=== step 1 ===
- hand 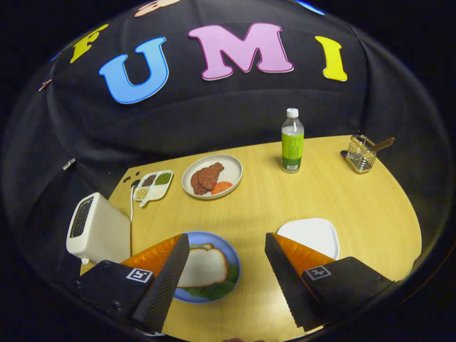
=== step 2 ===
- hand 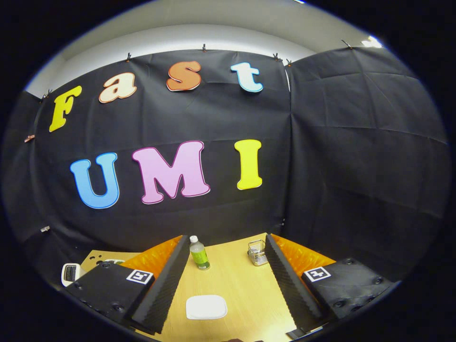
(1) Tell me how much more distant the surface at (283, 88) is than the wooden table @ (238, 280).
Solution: 60.0 cm.
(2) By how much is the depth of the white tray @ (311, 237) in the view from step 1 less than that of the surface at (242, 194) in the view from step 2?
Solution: 61.9 cm.
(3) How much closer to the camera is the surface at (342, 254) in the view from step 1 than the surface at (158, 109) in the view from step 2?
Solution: 50.9 cm.
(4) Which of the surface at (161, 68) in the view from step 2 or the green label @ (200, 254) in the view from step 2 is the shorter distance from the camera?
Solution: The green label @ (200, 254) in the view from step 2.
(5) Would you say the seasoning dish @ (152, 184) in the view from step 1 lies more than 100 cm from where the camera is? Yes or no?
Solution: No.
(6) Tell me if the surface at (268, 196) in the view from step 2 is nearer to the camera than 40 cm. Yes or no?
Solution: No.
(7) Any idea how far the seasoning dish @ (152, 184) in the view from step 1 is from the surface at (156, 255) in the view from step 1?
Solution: 47.8 cm.
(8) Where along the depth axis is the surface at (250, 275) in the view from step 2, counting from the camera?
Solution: 48.5 cm.
